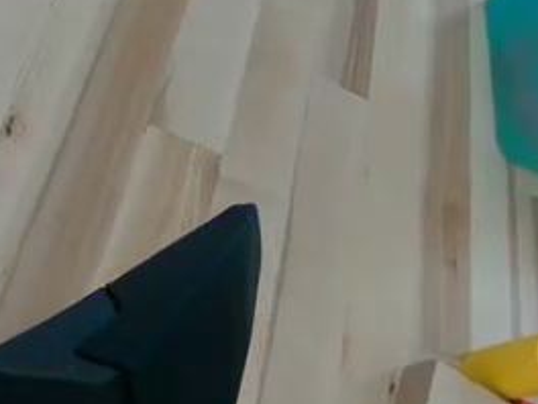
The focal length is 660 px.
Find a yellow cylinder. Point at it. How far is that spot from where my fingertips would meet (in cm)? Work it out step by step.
Where the fingertips would meet: pixel (410, 234), depth ≈ 11.0 cm
Yellow cylinder: pixel (526, 368), depth ≈ 34.6 cm
Forward = object depth - fingertip depth = 34.6 - 11.0 = 23.6 cm
Right of the fingertips ≈ 8.3 cm
Down from the fingertips ≈ 11.2 cm
Distance = sqrt(forward^2 + right^2 + down^2) = sqrt(23.6^2 + 8.3^2 + 11.2^2) = 27.4 cm
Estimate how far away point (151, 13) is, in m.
0.37
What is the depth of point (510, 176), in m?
0.49
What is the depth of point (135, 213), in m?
0.32
